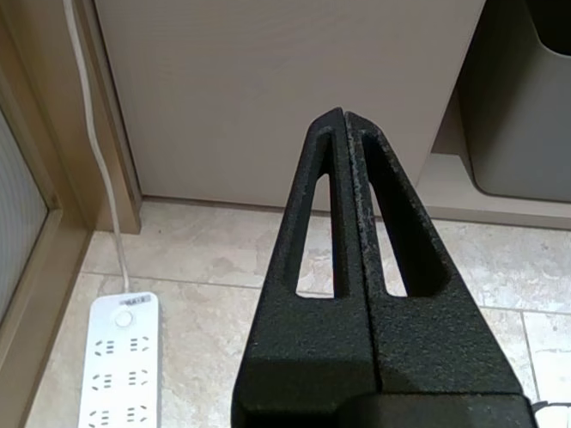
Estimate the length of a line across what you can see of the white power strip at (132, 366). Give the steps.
Physical size ≈ 9.9 cm
Edges: (84, 365), (160, 368)
Apparent size = √((160 − 84)² + (368 − 365)²) = 76 px
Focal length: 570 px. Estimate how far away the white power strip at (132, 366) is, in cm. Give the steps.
Distance = focal length × physical size ÷ apparent size = 570 × 9.9 ÷ 76 = 74.2 cm
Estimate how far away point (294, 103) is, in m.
0.71
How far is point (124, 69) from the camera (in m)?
0.68
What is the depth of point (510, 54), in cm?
75.8
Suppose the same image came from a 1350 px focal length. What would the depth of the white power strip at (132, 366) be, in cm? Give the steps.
Distance = focal length × physical size ÷ apparent size = 1350 × 9.9 ÷ 76 = 175.9 cm
